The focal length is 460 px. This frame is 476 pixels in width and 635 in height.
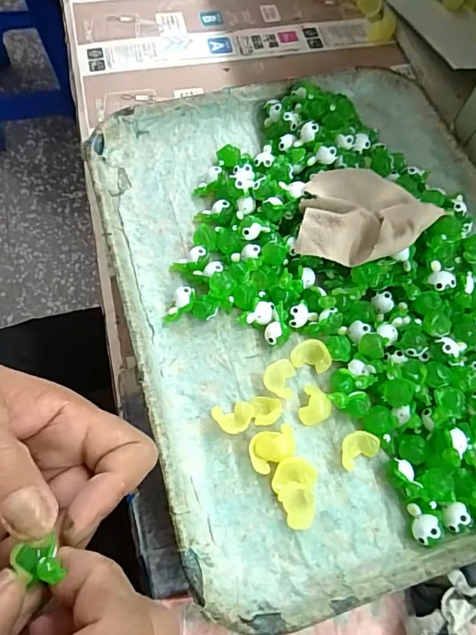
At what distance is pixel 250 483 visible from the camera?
9.77 inches

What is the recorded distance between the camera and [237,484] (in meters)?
0.248

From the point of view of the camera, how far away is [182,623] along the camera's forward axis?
0.222 metres

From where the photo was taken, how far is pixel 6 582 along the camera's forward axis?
0.159 m

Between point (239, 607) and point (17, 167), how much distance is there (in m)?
1.380

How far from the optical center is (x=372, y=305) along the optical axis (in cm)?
29.1

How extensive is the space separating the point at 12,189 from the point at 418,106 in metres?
1.196

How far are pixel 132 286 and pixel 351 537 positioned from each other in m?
0.189

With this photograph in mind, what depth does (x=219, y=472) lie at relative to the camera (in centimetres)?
24.9

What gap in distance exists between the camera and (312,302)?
28.8cm

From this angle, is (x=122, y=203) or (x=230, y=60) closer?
(x=122, y=203)

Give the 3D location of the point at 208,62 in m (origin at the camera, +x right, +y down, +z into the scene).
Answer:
(-0.026, -0.223, 0.405)

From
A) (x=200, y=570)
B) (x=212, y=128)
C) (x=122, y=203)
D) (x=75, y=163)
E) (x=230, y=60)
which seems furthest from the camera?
(x=75, y=163)

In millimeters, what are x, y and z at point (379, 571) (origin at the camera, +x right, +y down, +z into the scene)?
(70, 125, 223)

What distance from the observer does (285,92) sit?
1.178 feet

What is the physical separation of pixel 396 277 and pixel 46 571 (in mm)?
242

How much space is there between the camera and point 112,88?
15.04 inches

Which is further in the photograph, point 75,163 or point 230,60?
point 75,163

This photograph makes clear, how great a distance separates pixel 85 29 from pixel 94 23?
0.011m

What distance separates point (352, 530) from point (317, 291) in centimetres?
13.8

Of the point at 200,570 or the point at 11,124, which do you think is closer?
the point at 200,570

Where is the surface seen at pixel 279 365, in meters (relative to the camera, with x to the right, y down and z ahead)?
(0.024, 0.028, 0.270)

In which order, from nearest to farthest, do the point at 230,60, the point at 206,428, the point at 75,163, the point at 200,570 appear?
1. the point at 200,570
2. the point at 206,428
3. the point at 230,60
4. the point at 75,163
